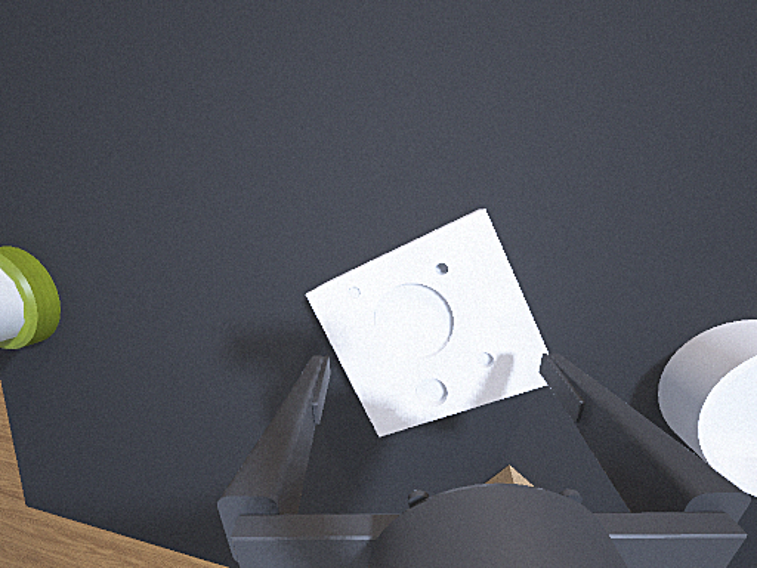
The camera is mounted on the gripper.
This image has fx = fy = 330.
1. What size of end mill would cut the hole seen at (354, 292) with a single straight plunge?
~0.8 cm
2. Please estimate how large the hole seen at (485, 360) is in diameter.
~1.0 cm
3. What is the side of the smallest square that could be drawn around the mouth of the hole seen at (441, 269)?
~0.7 cm
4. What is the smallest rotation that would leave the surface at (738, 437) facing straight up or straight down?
~0 deg
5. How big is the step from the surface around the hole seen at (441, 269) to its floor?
~0.9 cm
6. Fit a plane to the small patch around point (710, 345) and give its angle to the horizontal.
~90 deg
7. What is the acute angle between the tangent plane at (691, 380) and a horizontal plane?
~90 deg
